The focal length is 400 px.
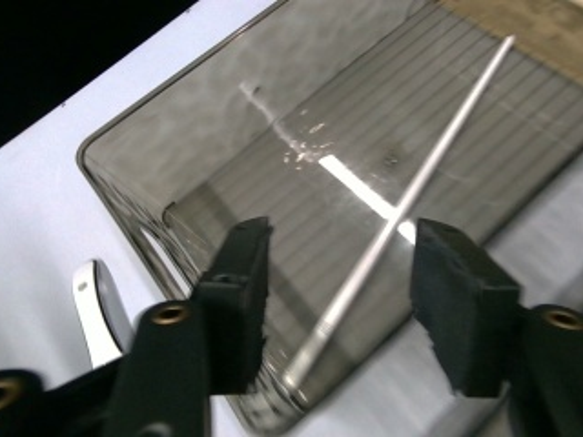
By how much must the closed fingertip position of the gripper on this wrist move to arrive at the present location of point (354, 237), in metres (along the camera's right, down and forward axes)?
(0.024, 0.004, 0.110)

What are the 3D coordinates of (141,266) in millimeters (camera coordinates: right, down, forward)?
(-92, 30, 246)

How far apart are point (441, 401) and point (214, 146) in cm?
18.6

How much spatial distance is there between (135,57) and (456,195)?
0.27 m

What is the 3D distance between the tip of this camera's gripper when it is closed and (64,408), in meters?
0.07

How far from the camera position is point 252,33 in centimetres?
20.4

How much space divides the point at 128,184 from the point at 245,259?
15.8cm

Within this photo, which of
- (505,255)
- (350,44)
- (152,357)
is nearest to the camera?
(152,357)

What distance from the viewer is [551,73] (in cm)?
23.5

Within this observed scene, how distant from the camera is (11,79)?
15.07 inches

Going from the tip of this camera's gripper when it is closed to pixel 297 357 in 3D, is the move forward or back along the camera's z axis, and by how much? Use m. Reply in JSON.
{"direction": "forward", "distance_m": 0.092}

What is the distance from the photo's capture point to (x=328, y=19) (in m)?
0.23

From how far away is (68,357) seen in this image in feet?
0.77

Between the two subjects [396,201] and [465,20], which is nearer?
[396,201]

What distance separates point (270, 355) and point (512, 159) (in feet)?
0.57

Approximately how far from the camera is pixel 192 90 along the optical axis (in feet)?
0.67

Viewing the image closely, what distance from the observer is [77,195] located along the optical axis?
27.9cm

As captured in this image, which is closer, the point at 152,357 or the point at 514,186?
the point at 152,357

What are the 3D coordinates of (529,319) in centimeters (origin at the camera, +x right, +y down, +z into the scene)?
(4.1, 1.7, 6.6)

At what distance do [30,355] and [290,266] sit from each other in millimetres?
166

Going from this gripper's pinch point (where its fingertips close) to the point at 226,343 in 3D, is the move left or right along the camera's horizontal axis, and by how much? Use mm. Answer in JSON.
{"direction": "left", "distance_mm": 24}

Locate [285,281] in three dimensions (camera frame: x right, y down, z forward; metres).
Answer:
(-0.003, 0.035, 0.221)

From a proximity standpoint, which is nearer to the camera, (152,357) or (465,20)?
(152,357)

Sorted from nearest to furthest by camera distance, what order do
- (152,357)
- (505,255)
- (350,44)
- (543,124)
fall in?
(152,357)
(505,255)
(543,124)
(350,44)

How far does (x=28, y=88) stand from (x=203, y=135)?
27.2cm

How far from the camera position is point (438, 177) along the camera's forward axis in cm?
22.5

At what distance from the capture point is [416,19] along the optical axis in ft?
0.89
